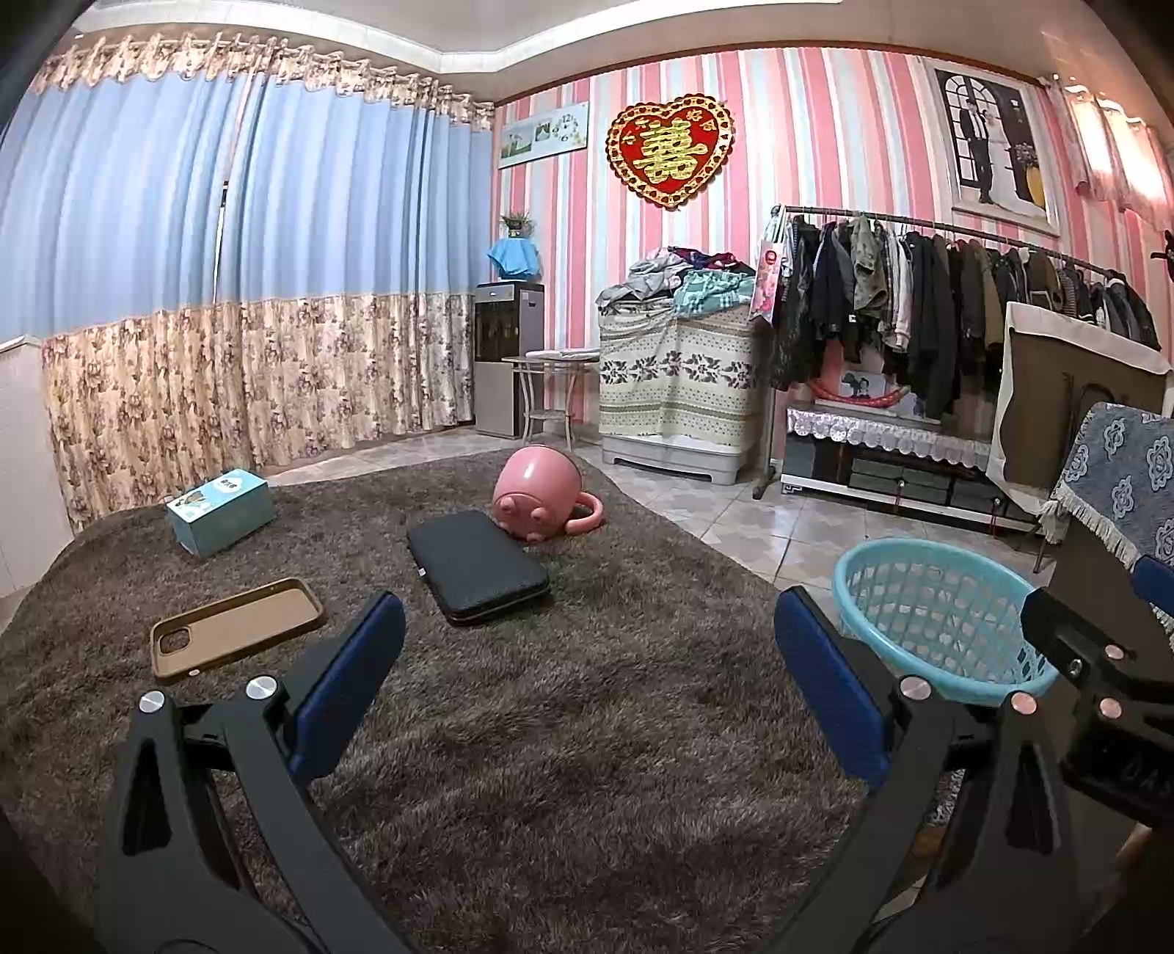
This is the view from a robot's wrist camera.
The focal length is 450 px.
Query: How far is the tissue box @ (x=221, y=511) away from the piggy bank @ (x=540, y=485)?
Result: 32.1 centimeters
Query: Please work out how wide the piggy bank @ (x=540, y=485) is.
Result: 8.3 centimeters
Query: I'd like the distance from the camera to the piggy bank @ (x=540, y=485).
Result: 39.9 centimeters
